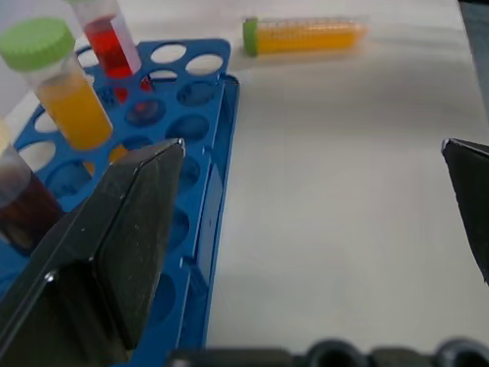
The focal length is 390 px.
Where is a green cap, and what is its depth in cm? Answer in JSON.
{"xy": [34, 43], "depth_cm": 18.5}
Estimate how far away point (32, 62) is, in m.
0.185
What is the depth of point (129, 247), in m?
0.068
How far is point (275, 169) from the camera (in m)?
0.271
